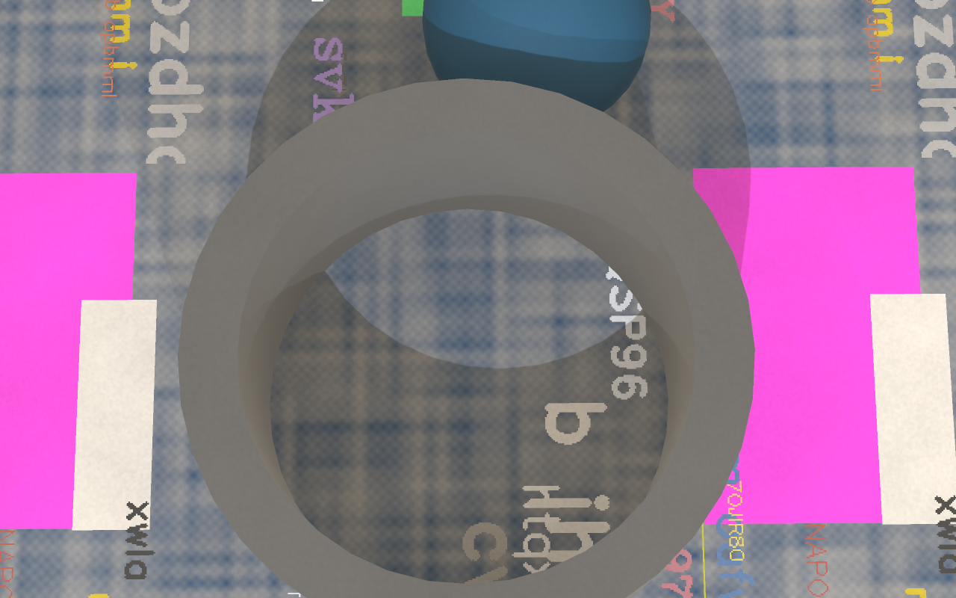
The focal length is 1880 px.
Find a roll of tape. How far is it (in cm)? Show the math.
Location: (451, 169)
Opposite edges: (180, 338), (753, 338)
Size in the image = 753 - 180 = 573 px
True size: about 9.5 cm
Depth = focal length * true size / size in the image = 1880 * 9.5 / 573 = 31.2 cm
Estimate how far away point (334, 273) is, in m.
0.365
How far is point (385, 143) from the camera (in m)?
0.320
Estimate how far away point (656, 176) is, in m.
0.319
